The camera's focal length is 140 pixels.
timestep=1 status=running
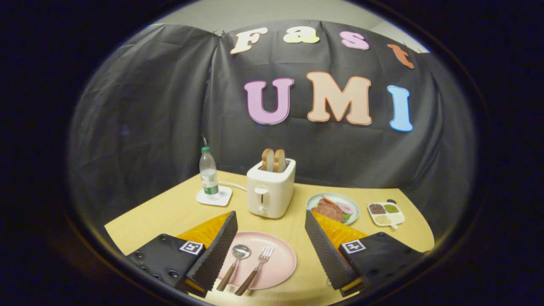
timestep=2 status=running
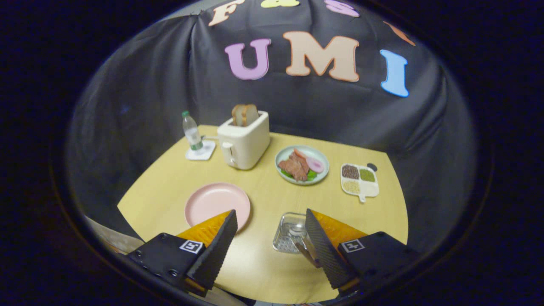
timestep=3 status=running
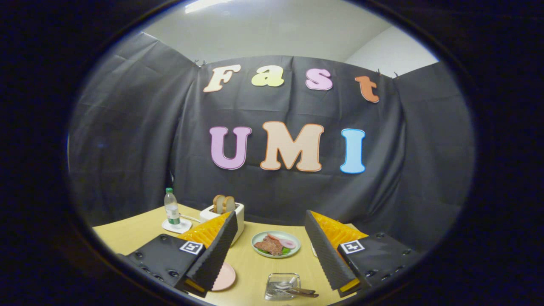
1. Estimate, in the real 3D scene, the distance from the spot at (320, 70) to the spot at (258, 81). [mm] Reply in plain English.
Straight line: 473 mm.
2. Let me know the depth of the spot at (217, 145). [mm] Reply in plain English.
Somewhere near 864 mm.
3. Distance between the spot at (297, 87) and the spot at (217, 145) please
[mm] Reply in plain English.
I get 699 mm.
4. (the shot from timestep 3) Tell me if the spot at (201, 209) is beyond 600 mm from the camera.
yes
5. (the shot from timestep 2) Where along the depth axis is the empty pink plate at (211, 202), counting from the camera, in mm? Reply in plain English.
Roughly 395 mm from the viewpoint.
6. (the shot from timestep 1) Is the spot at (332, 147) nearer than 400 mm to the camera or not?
no
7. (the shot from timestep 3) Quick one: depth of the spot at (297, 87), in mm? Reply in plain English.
Roughly 812 mm from the viewpoint.
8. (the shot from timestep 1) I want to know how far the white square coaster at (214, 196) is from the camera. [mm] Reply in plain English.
I'd say 502 mm.
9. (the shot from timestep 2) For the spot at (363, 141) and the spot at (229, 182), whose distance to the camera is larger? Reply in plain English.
Looks like the spot at (363, 141).
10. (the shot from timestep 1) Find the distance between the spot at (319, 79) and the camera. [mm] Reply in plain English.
I'd estimate 603 mm.
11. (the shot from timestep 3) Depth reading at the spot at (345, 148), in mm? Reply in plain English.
That's 767 mm.
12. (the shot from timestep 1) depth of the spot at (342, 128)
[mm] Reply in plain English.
It's 652 mm away.
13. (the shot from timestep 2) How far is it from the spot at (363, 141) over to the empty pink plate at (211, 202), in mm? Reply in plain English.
Around 812 mm.
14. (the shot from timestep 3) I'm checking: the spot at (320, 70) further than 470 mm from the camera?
yes
